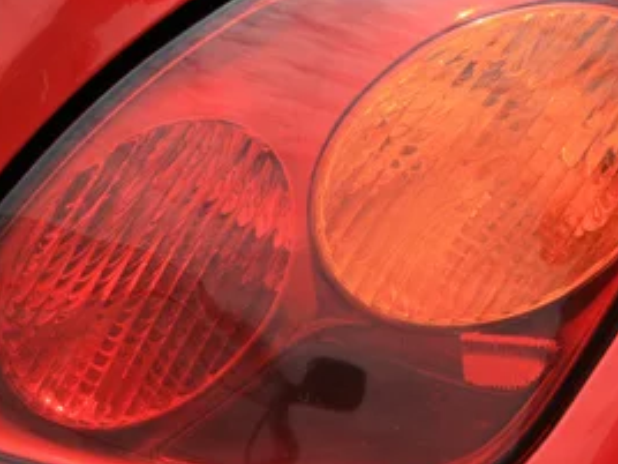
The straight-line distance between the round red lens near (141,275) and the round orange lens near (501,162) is 13.2 cm.
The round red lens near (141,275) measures 12.1 cm across.
